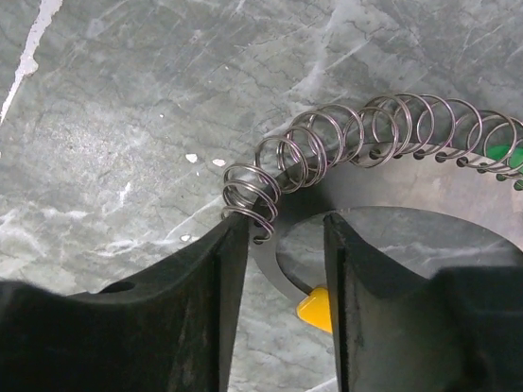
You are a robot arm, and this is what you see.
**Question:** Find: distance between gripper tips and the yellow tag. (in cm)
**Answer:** 4.6cm

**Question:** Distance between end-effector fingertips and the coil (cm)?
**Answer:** 5.5cm

